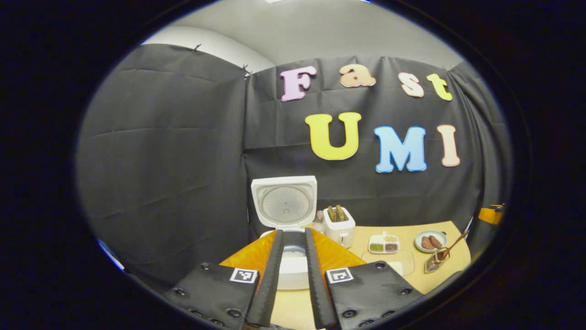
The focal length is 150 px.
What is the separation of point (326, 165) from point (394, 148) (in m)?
0.24

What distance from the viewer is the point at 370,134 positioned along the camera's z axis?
15.89 inches

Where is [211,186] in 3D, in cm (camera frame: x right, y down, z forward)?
(-29.0, 7.2, 45.5)

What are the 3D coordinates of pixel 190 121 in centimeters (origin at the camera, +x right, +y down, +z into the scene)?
(-33.6, -17.3, 36.2)

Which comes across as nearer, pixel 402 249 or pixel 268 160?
pixel 402 249

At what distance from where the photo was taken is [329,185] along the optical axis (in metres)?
0.49

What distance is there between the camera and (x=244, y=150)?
0.59 meters

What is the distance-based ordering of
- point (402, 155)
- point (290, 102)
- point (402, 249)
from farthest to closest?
point (290, 102), point (402, 155), point (402, 249)

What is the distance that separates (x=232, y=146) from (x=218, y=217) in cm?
31.3

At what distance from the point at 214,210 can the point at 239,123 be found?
39.7 cm

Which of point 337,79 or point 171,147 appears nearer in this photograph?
point 171,147

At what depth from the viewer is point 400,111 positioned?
1.132 ft

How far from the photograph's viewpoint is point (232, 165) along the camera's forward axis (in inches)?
21.03

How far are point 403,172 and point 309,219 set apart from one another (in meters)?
0.36

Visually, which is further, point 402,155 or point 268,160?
point 268,160

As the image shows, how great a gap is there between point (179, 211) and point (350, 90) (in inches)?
27.97

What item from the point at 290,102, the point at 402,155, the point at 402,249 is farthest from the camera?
the point at 290,102

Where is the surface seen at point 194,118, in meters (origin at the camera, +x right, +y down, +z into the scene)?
(-0.328, -0.185, 0.376)

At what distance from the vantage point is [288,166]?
0.53 metres

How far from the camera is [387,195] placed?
0.42m

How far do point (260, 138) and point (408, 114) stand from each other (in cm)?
55.3

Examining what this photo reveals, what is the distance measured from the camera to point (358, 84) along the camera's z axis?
0.38m

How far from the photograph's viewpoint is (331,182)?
48.3cm
